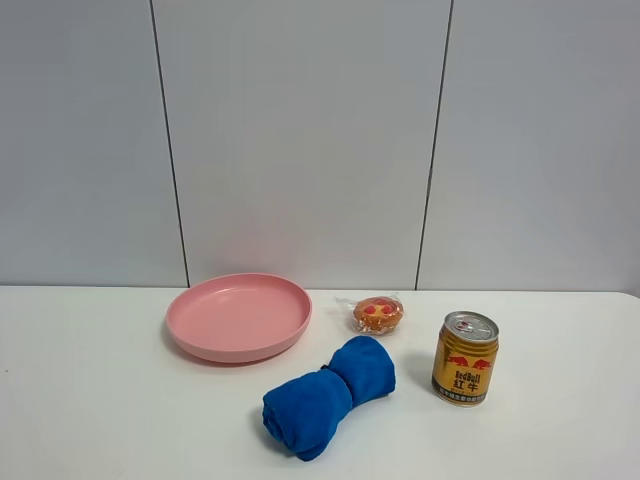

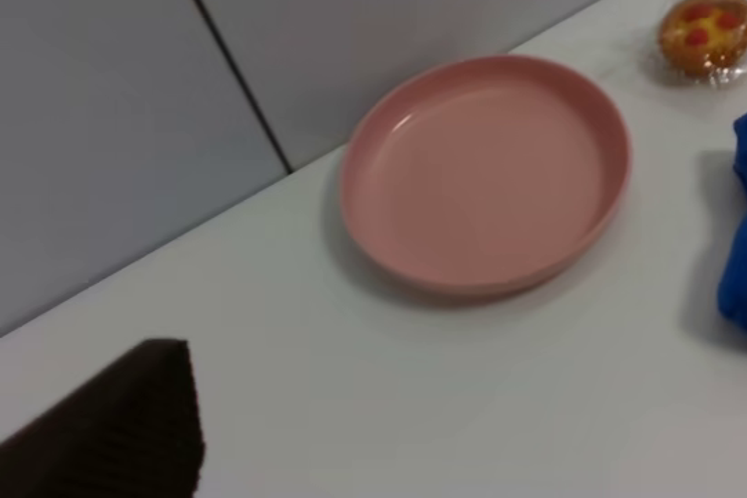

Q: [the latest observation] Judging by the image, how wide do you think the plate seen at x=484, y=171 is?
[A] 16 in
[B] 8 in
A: [B] 8 in
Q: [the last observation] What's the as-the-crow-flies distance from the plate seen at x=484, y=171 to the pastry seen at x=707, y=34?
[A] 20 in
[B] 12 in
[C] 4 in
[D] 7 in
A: [D] 7 in
